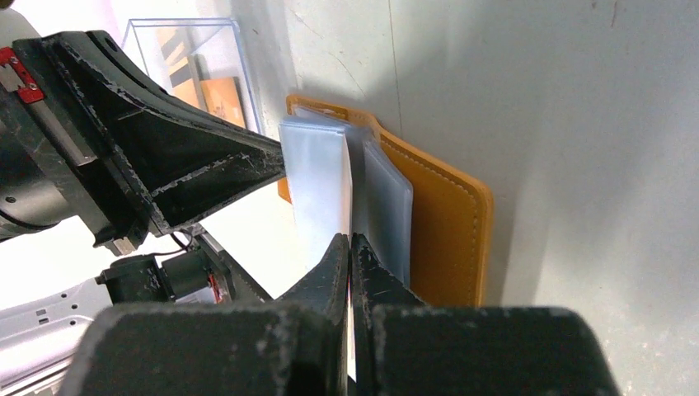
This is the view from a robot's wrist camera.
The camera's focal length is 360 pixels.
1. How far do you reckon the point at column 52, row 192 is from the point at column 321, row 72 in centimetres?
Straight line: 14.0 cm.
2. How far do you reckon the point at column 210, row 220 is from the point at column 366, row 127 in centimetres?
Straight line: 39.3 cm.
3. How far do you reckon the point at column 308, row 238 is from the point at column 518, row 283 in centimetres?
Straight line: 12.2 cm.
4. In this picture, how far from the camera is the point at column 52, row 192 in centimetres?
16.5 cm from the camera.
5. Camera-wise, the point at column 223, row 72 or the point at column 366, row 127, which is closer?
It's the point at column 366, row 127.
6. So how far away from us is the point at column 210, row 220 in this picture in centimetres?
It's about 49.0 cm away.
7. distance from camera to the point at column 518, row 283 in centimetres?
It's about 12.2 cm away.
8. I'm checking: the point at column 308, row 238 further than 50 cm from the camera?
Nope.
